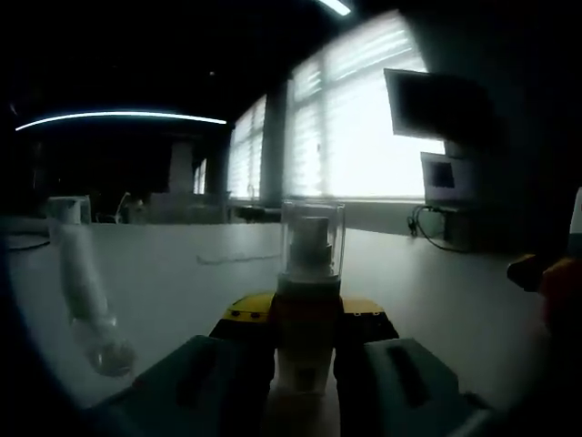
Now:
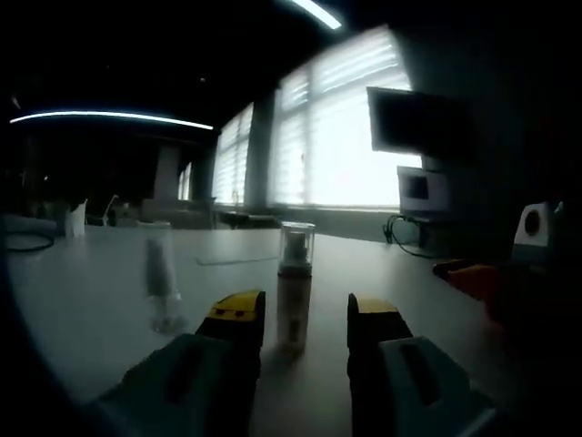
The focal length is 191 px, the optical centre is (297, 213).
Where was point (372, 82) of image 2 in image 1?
[388, 66]
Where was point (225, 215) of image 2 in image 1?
[241, 209]
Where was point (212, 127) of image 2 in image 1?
[225, 122]
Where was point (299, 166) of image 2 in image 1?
[315, 156]
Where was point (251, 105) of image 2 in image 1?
[264, 97]
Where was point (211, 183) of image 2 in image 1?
[226, 177]
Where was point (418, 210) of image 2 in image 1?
[445, 200]
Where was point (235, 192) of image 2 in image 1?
[251, 186]
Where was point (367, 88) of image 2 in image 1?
[385, 71]
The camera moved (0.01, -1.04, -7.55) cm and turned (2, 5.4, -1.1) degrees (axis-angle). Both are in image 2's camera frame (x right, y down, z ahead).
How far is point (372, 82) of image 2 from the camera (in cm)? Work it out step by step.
Match in image 1: (388, 66)
Lens distortion: too large to triangulate
Depth ≈ 128.4 cm
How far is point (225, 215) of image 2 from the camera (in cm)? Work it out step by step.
Match in image 1: (241, 209)
Lens distortion: small
Without the rotation = (241, 209) rotated by (-2, -5.4, 1.1) degrees = (221, 214)
Shift in x = 221 - 225 = -4 px, too small to triangulate
Depth ≈ 242.5 cm
